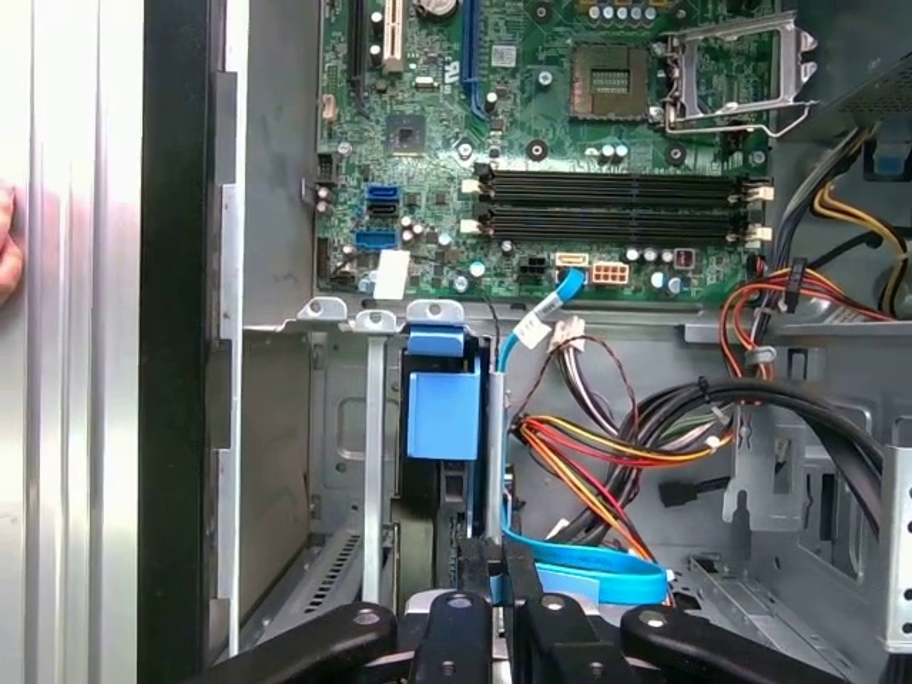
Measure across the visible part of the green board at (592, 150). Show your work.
Actual size ~ 24.2 cm
Endpoints: (319, 150), (765, 150)
Size in pixels = 765 - 319 = 446 px
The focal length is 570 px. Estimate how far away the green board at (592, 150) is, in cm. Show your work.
Distance from the camera = focal length * actual size / size in pixels = 570 * 24.2 / 446 = 30.9 cm
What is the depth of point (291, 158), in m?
0.271
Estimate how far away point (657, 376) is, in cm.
31.8
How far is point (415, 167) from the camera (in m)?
0.308
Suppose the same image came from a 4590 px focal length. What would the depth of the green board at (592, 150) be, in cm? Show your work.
Distance from the camera = focal length * actual size / size in pixels = 4590 * 24.2 / 446 = 249.1 cm
